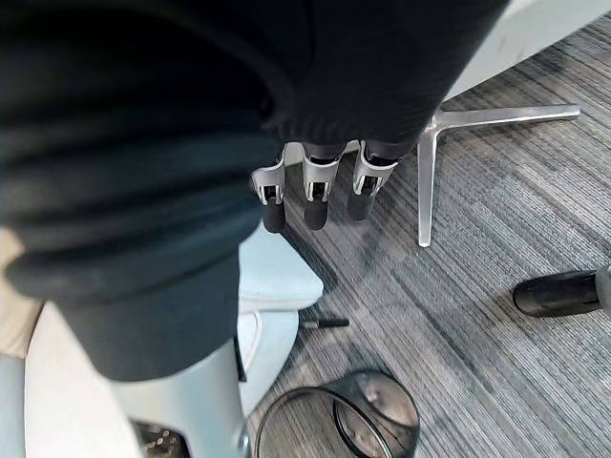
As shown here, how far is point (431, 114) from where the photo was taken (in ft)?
0.262

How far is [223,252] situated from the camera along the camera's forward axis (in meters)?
0.061

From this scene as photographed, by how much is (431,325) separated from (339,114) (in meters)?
0.586

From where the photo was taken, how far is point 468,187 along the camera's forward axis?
560mm

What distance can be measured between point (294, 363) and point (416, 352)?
30.1cm

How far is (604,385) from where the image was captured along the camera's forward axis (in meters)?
0.419

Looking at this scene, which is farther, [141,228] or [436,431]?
[436,431]

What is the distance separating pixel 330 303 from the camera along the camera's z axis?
68.8 centimetres

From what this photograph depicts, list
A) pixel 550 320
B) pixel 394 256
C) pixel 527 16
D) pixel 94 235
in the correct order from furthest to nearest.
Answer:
pixel 394 256, pixel 550 320, pixel 527 16, pixel 94 235

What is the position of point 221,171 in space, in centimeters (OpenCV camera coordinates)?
(-1.4, -1.3, 5.4)

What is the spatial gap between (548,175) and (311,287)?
0.452m

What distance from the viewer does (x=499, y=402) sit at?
48.7cm

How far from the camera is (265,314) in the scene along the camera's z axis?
0.427m

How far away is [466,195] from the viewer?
55.9 centimetres

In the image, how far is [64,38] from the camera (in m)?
0.036

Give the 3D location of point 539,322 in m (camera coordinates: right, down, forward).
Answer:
(0.403, 0.135, 0.475)

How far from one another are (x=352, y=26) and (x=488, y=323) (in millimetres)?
598

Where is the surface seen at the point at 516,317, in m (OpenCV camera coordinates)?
(0.376, 0.131, 0.492)

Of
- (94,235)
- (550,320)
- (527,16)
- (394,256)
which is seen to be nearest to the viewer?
(94,235)

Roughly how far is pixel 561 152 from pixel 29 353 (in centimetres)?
116.6

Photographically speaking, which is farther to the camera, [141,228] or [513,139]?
[513,139]

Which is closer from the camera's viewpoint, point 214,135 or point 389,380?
point 214,135

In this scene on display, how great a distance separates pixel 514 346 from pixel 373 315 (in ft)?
0.806
